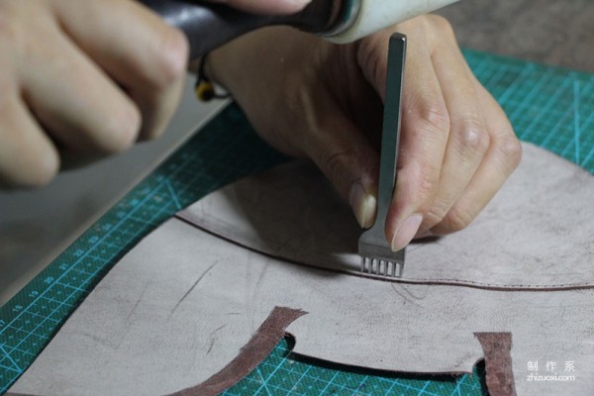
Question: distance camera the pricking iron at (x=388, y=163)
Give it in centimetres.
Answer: about 48.1 cm

